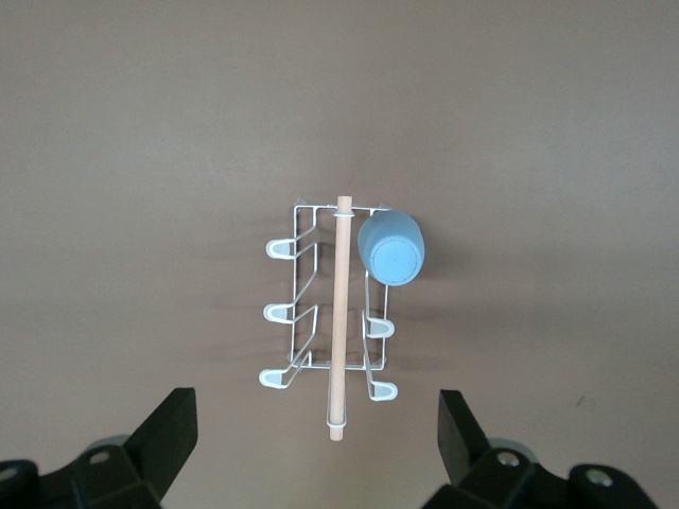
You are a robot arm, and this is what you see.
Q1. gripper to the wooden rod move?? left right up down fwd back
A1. 1.0 cm right; 6.4 cm up; 23.4 cm forward.

